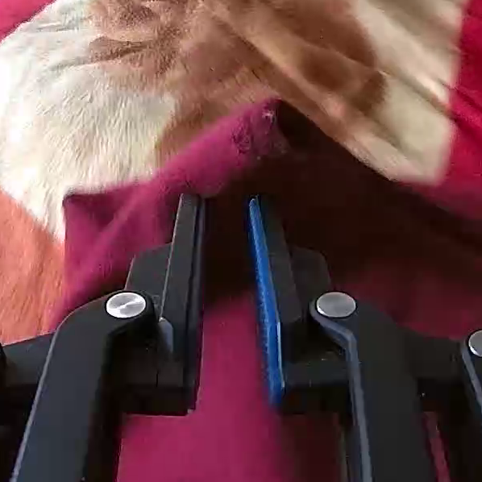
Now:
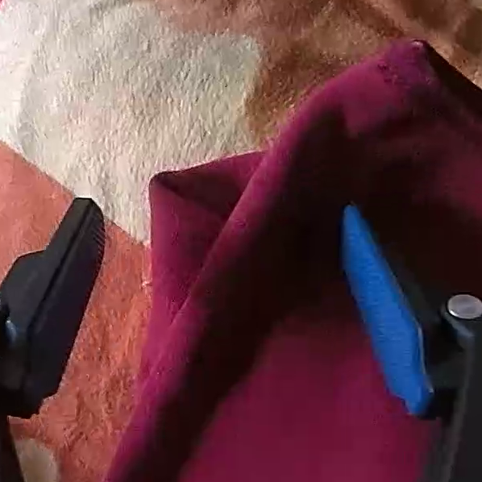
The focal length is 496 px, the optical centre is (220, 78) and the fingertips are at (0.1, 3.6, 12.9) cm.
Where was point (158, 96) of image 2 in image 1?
[92, 137]
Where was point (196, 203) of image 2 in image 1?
[94, 218]
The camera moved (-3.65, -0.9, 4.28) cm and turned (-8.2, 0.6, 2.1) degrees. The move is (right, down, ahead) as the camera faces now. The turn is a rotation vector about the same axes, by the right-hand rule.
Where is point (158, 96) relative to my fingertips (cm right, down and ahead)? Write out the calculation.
Match in image 1: (92, 137)
Lens distortion: small
Corrected for the turn = (92, 137) rotated by (8.2, -0.6, -2.1) degrees = (88, 71)
Shift in x = 88 - 158 = -70 px
Pixels from centre = 88 - 220 = -132 px
Depth = (focal length * move right - pixels from centre * move ahead) / shift = (496 * (-3.65) - (-132) * 4.28) / (-70) = (-1810.4 - (-564.96)) / (-70) = -1245.44 / (-70) = 17.8 cm
Right of the camera = (x - centre x) * depth / focal length = (158 - 220) * 17.8 / 496 = -2.2 cm
Down from the camera = (y - centre y) * depth / focal length = (96 - 78) * 17.8 / 496 = 0.6 cm
From the fingertips = (right, down, depth) - fingertips = (-2.2, 0.6, 17.8) - (0.1, 3.6, 12.9) = (-2.3, -3.0, 4.9) cm
Would closing now pinch that exact spot? no
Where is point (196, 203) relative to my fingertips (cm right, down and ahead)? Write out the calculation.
Match in image 1: (94, 218)
Lens distortion: small
Corrected for the turn = (94, 218) rotated by (8.2, -0.6, -2.1) degrees = (96, 149)
Shift in x = 96 - 196 = -100 px
Pixels from centre = 96 - 220 = -124 px
Depth = (focal length * move right - pixels from centre * move ahead) / shift = (496 * (-3.65) - (-124) * 4.28) / (-100) = (-1810.4 - (-530.72)) / (-100) = -1279.68 / (-100) = 12.8 cm
Right of the camera = (x - centre x) * depth / focal length = (196 - 220) * 12.8 / 496 = -0.6 cm
Down from the camera = (y - centre y) * depth / focal length = (203 - 78) * 12.8 / 496 = 3.2 cm
From the fingertips = (right, down, depth) - fingertips = (-0.6, 3.2, 12.8) - (0.1, 3.6, 12.9) = (-0.7, -0.4, -0.1) cm
Would closing now pinch that exact spot? yes
